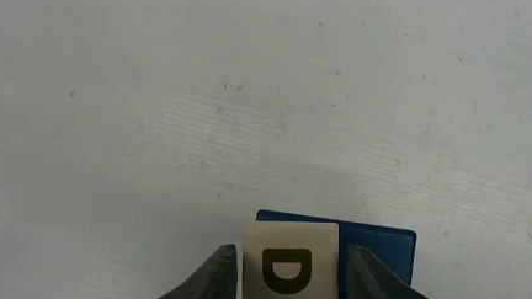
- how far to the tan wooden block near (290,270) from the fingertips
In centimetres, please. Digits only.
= 0.7
